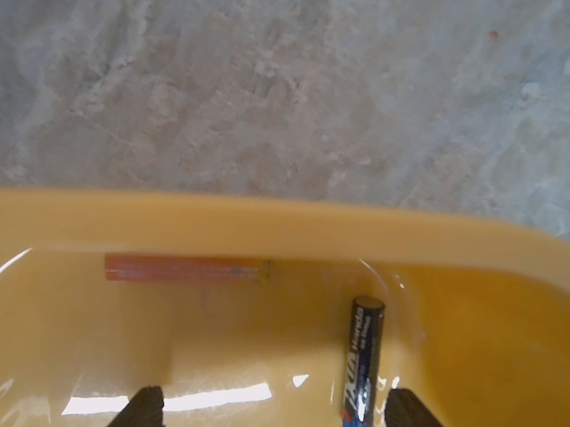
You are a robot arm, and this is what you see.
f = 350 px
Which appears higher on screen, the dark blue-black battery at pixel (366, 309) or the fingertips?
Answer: The dark blue-black battery at pixel (366, 309)
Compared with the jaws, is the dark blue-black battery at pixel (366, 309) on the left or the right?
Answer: Right
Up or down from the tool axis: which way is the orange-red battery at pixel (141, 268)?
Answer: Up
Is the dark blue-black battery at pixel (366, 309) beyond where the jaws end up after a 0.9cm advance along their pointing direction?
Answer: Yes
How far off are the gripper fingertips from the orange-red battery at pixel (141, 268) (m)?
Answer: Roughly 0.050m
